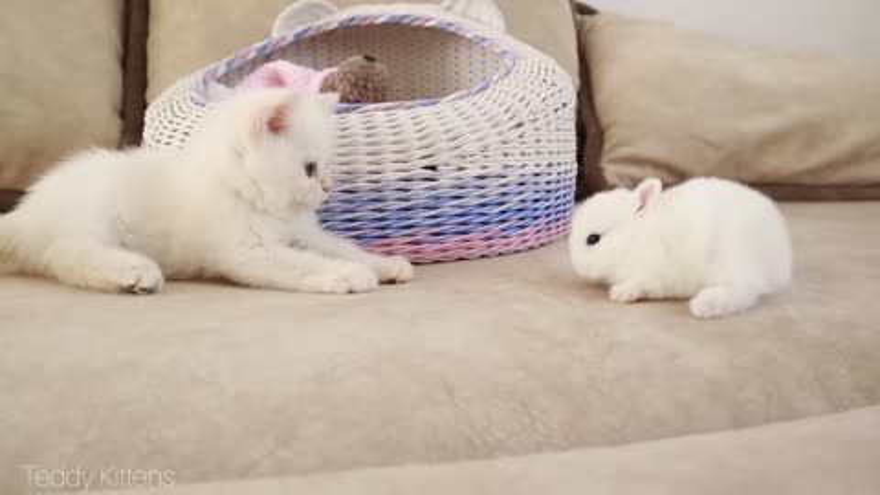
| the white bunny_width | 3.4 in |
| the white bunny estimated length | 5.7 in |
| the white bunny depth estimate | 34.8 in |
